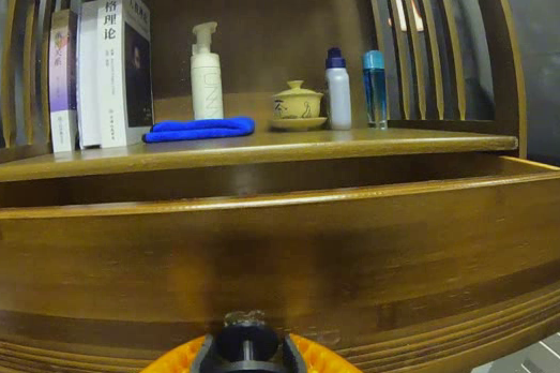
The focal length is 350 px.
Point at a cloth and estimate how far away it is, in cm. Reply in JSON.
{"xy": [199, 130], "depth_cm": 45.2}
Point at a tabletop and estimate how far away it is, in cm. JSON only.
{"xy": [239, 153], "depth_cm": 25.4}
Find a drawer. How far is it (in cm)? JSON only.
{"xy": [239, 266], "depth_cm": 14.0}
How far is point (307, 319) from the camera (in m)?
0.148
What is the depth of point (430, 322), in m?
0.153
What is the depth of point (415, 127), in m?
0.477
